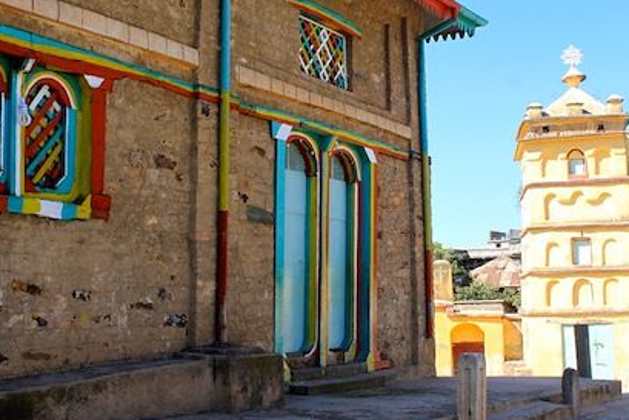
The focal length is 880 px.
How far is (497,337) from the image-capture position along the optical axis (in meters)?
31.0

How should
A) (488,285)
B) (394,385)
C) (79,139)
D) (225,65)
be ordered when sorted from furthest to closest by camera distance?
(488,285), (394,385), (225,65), (79,139)

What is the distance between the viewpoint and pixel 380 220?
12.5 metres

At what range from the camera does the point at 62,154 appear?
8.00 metres

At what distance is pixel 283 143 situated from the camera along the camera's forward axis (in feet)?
34.7

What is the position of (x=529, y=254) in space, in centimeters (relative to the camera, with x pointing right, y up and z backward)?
(744, -155, -3011)

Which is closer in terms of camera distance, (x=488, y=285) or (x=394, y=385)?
(x=394, y=385)

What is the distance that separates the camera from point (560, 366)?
2873cm

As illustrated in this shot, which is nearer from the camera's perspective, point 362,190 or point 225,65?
point 225,65

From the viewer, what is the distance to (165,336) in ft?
28.8

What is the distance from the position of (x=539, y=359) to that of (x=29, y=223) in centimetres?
2416

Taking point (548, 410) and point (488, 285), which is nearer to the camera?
point (548, 410)

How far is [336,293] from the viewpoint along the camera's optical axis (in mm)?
11791

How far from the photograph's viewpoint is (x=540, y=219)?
30089 millimetres

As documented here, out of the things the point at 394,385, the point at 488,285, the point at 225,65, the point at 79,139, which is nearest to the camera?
the point at 79,139

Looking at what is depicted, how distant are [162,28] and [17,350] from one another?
3533 millimetres

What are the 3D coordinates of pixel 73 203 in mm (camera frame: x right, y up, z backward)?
(-2139, 58, -7935)

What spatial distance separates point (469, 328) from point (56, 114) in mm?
25187

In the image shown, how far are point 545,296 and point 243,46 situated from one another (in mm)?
21899

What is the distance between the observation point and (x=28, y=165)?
7.73 m

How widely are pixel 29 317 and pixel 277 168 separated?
12.4ft

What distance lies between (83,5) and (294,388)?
4750 mm

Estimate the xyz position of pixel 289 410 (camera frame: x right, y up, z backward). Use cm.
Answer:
(-23, -194, -864)
